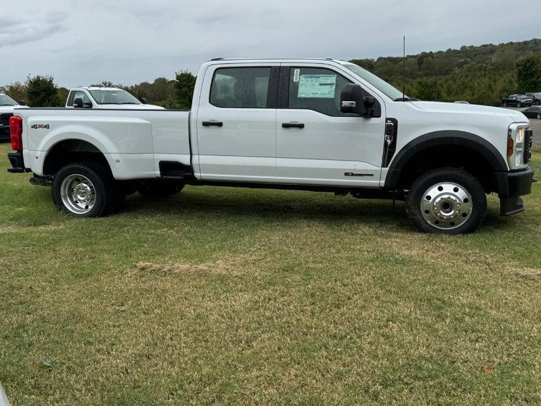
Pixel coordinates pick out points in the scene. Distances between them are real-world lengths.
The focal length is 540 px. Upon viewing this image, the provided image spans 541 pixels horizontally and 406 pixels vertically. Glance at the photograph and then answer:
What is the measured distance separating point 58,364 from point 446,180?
172 inches

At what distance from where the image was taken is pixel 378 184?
6.13 meters

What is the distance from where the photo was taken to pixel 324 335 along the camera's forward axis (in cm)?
354

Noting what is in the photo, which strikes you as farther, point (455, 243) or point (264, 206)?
point (264, 206)

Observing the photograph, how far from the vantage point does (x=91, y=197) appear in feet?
23.8

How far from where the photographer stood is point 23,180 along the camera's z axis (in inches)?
401

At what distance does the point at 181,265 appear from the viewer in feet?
16.5

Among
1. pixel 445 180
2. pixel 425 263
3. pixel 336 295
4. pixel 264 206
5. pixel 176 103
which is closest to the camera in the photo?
pixel 336 295

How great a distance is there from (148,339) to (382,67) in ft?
24.3

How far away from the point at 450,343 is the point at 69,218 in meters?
5.40

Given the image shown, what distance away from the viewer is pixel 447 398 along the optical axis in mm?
2820

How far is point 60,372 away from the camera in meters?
3.19

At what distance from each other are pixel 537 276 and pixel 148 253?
3608mm

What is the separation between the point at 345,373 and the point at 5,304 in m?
2.74

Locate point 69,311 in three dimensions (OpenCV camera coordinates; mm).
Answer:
(-1503, 811, 4037)

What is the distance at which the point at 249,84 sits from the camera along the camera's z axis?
256 inches

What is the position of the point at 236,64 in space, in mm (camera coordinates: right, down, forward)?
(-423, -1706, 6618)

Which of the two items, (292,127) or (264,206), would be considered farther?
(264,206)

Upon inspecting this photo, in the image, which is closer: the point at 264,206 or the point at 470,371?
the point at 470,371

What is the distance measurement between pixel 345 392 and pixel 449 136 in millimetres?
3710

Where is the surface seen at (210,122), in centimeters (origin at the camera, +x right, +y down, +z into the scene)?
(-73, -98, 650)

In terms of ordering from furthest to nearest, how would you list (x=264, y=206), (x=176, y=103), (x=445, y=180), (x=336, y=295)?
1. (x=176, y=103)
2. (x=264, y=206)
3. (x=445, y=180)
4. (x=336, y=295)

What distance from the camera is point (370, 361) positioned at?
3199 millimetres
